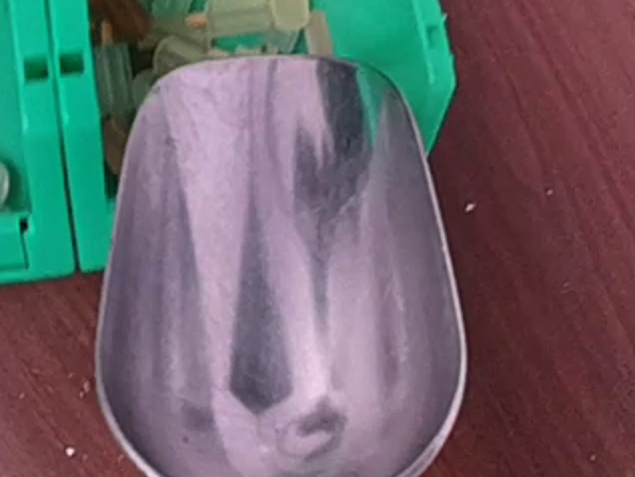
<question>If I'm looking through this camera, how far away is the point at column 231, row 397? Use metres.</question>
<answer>0.100</answer>
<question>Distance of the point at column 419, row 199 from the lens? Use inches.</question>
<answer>4.8</answer>
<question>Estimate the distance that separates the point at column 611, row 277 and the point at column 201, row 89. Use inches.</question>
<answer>11.9</answer>
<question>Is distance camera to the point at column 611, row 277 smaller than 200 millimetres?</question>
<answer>No</answer>
